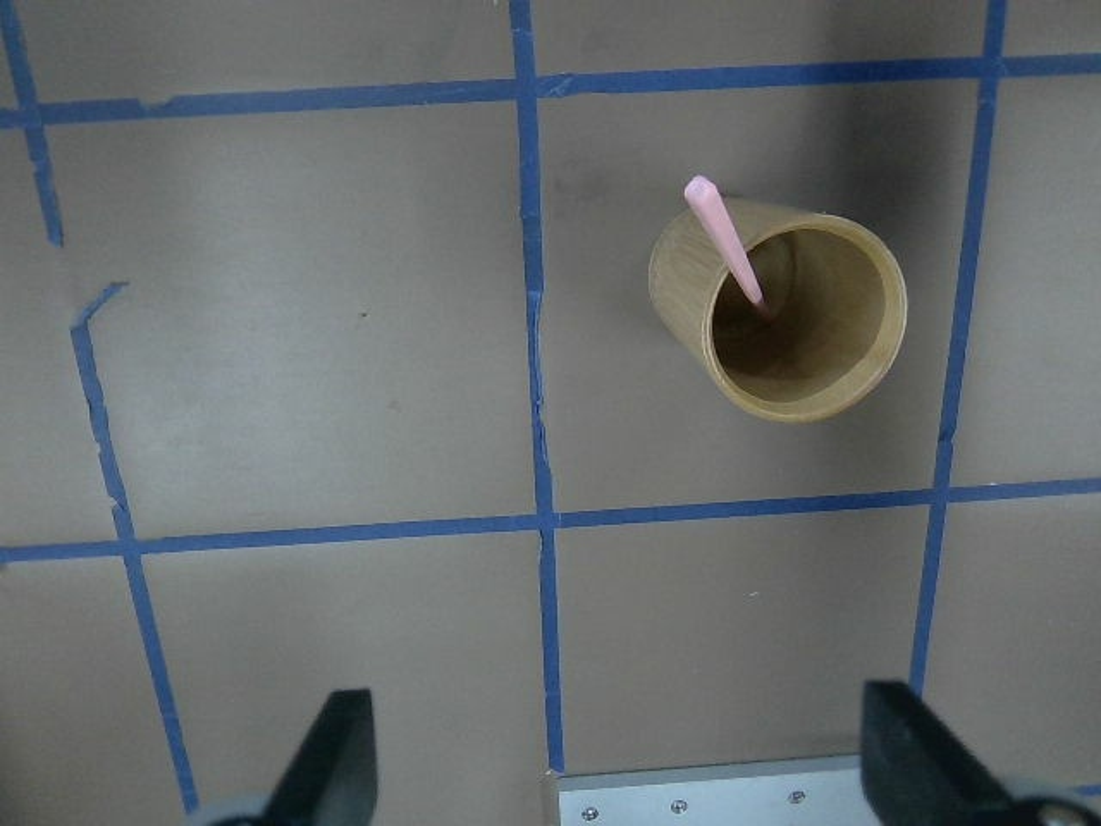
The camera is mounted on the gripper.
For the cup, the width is 8 centimetres.
